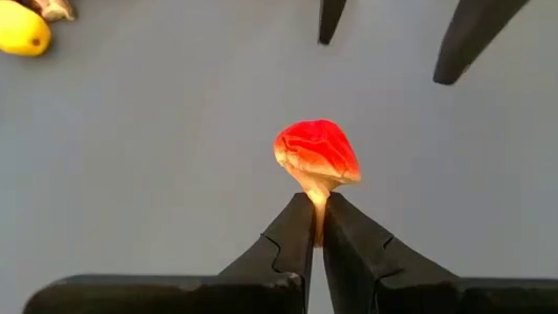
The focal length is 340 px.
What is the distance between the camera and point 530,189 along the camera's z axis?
24.5 centimetres

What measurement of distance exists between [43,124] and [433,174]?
356mm

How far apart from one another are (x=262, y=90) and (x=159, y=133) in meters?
0.101

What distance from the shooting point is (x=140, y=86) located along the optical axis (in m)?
0.331

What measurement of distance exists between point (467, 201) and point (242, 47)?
0.238 meters

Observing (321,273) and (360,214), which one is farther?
(321,273)

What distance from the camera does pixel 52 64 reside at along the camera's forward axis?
0.358 metres

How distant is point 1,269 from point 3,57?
230mm

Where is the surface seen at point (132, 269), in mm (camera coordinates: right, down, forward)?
(-113, 86, 267)

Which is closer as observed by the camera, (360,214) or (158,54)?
(360,214)

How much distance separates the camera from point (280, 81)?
0.310 m

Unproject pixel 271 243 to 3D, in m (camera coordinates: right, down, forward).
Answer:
(-0.002, 0.018, 0.070)

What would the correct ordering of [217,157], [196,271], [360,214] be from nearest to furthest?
1. [360,214]
2. [196,271]
3. [217,157]

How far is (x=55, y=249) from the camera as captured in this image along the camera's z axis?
0.282 m

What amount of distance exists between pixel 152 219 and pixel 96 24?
23.5cm

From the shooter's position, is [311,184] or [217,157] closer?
[311,184]

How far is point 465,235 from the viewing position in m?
0.241

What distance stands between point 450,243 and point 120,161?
0.903 feet

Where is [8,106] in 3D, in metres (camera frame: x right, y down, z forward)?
(-0.271, -0.050, 0.345)

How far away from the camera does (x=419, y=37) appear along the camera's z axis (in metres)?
0.306

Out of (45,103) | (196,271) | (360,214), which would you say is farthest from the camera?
(45,103)

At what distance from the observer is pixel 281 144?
10.2cm

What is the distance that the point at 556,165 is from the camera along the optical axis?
24.8cm
